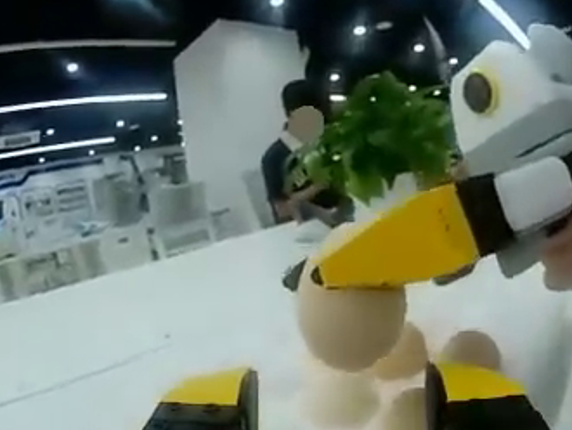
- Assuming they are the same real size, which would fill more of this camera's frame, the brown egg near (406,359) or the green plant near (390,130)?
- the brown egg
- Pulled directly away from the camera, would the brown egg near (406,359) lead the way ahead of the green plant?
- no
- Would the brown egg near (406,359) be in the half of this photo touching the neighbouring image if the neighbour went on the right?
- yes
